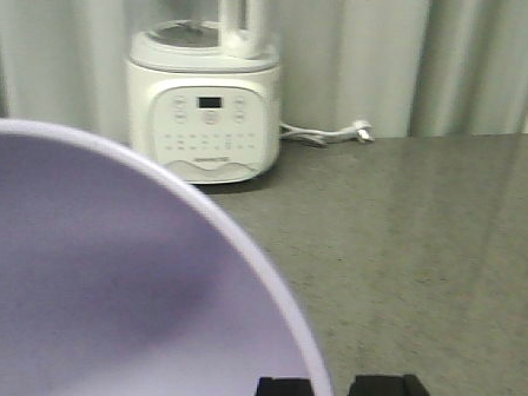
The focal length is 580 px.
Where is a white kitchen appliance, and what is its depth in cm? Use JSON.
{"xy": [202, 76], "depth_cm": 71.0}
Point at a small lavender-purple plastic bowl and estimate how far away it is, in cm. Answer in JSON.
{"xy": [126, 317], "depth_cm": 15.4}
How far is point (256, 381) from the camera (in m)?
0.147
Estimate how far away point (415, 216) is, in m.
0.812
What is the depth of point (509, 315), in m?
0.647
